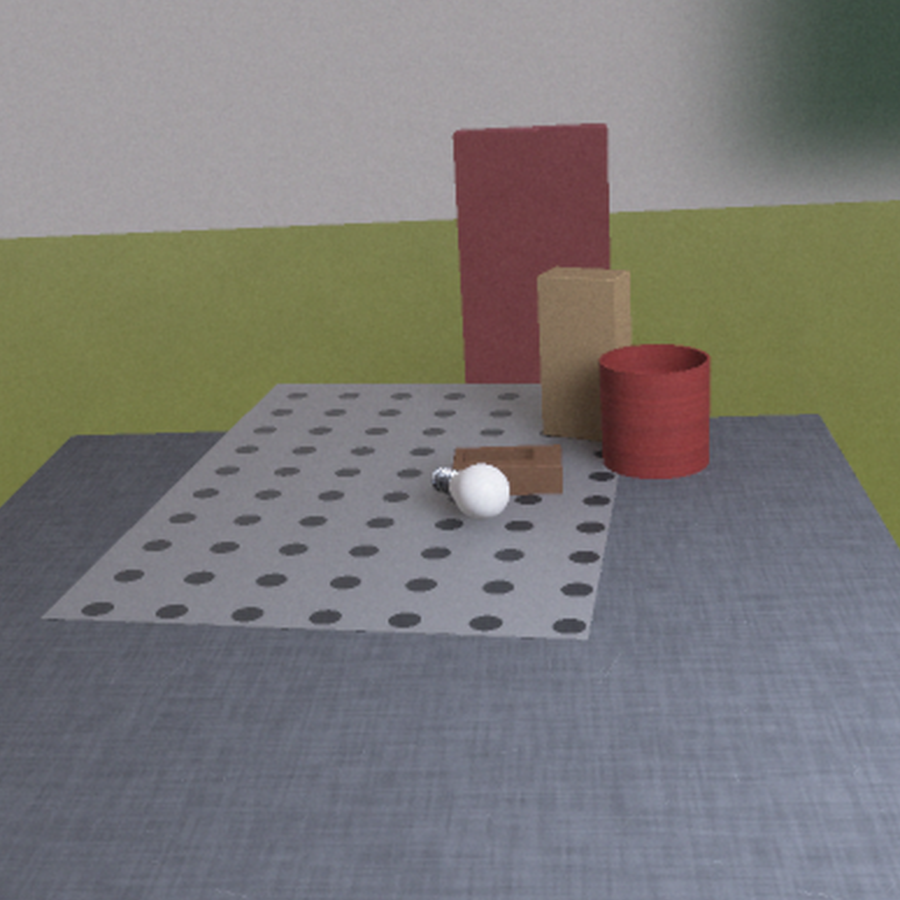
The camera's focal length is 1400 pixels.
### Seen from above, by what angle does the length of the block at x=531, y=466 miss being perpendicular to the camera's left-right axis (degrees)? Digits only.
86

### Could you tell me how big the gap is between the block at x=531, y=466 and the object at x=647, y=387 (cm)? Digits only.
3.1

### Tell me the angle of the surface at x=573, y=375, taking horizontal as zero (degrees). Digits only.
90

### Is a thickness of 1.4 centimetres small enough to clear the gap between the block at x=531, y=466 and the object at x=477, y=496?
No

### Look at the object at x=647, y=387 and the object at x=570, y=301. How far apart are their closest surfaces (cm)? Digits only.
0.7

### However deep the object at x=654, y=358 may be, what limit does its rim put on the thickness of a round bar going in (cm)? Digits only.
7.1

